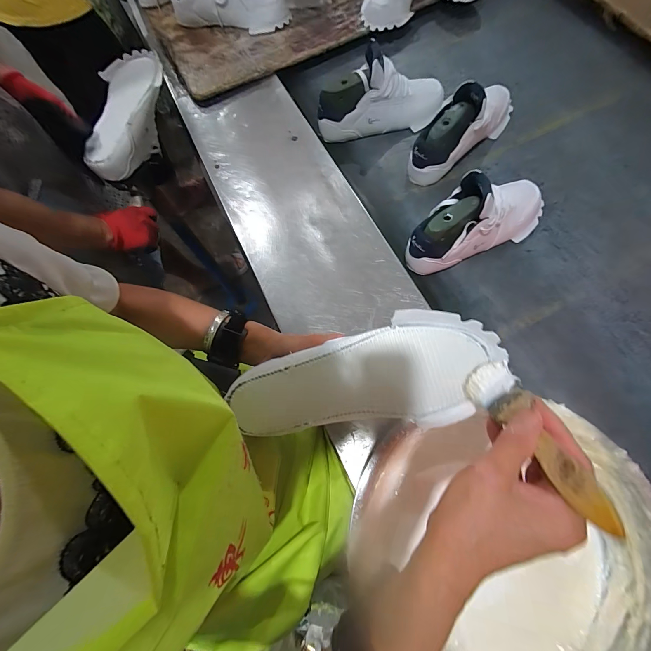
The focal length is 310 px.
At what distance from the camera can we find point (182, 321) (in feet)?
1.293

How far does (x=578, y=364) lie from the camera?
508 mm

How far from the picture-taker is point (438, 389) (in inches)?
12.15

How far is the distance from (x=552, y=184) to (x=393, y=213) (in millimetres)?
310

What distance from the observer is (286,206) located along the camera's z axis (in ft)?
1.993

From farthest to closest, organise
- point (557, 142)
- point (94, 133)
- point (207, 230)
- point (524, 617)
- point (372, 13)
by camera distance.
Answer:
point (207, 230)
point (372, 13)
point (557, 142)
point (94, 133)
point (524, 617)

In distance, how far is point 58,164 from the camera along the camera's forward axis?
59.3cm

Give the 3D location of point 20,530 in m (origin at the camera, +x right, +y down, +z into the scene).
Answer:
(-0.146, 0.098, 0.149)

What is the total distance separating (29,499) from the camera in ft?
0.506

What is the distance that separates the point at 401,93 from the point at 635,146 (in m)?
0.476

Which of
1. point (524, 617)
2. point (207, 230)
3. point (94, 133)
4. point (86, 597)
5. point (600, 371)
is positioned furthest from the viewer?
point (207, 230)

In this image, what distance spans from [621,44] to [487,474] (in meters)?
1.045

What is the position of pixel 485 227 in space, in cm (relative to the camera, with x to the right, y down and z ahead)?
(26.1, -15.9, 50.6)

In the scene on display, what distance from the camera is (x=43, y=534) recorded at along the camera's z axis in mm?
156

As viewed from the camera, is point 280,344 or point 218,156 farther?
point 218,156

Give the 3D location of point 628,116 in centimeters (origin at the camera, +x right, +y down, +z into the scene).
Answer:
(62.5, -43.0, 64.2)

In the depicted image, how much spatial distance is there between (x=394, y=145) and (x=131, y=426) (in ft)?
2.391

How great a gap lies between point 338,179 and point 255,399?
0.482 metres

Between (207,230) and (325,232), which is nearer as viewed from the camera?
(325,232)

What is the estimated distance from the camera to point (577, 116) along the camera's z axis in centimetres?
66.3

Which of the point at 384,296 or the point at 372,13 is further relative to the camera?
the point at 372,13

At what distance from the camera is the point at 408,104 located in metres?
0.658

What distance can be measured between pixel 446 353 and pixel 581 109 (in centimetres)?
75.0
